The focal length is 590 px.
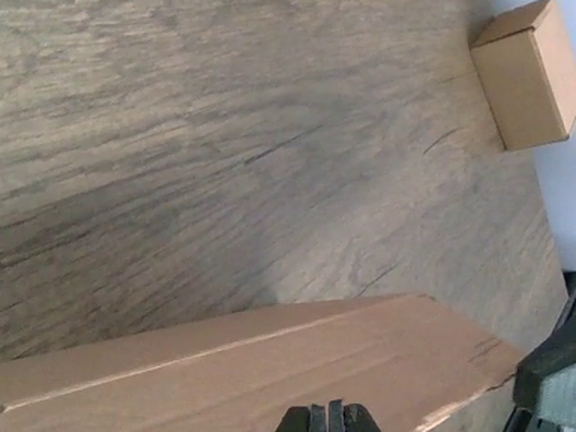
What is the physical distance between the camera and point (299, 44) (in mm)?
353

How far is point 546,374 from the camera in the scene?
0.179m

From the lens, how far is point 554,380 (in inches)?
7.02

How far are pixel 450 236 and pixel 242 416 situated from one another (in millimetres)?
359

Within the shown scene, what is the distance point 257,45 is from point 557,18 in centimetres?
38.2

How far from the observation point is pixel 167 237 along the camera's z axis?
26.4 cm

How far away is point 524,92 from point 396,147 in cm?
19.1

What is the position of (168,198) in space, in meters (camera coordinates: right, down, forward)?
(-0.053, -0.008, 0.267)

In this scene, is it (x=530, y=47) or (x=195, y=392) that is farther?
(x=530, y=47)

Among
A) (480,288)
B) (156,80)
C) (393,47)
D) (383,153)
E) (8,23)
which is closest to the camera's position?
(8,23)

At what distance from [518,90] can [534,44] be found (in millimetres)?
46

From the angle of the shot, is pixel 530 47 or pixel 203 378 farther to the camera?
pixel 530 47

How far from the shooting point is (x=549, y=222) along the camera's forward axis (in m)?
0.650

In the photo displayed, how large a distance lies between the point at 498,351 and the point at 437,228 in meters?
0.238

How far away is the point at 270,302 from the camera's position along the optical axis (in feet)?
1.002

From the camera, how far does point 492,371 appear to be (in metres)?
0.199

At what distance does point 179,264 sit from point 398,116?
9.00 inches

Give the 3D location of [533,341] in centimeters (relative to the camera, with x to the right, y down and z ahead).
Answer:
(24.5, 12.5, 56.9)

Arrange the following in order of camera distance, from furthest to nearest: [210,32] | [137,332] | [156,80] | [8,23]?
[210,32]
[156,80]
[137,332]
[8,23]

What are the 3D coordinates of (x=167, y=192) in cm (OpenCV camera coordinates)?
(-5.4, -1.0, 26.7)

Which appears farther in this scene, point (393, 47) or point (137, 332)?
point (393, 47)

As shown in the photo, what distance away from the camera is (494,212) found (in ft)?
1.755

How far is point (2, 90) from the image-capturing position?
22.0cm
